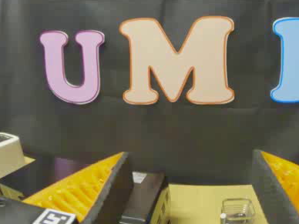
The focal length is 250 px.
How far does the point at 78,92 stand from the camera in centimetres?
90.2

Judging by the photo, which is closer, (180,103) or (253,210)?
(253,210)

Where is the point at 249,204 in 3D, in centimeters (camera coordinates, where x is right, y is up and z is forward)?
(25.3, -30.9, 62.1)

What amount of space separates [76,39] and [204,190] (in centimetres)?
74.6

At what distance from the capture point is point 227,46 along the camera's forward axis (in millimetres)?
711

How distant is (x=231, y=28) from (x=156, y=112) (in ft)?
1.285

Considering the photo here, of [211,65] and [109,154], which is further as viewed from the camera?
[109,154]

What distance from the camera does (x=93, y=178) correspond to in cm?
12.4

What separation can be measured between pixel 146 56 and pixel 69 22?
1.126ft

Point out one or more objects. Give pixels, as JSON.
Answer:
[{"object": "small clear glass jar", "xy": [237, 218]}]

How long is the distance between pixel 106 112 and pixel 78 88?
14.3 centimetres

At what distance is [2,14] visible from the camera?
922 mm

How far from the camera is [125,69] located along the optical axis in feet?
2.702

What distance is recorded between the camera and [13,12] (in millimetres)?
917

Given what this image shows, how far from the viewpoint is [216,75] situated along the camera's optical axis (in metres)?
0.742

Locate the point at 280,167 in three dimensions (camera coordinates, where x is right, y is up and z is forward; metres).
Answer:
(0.065, -0.037, 0.117)

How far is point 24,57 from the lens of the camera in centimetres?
94.4

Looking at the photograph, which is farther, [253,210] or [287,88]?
[287,88]
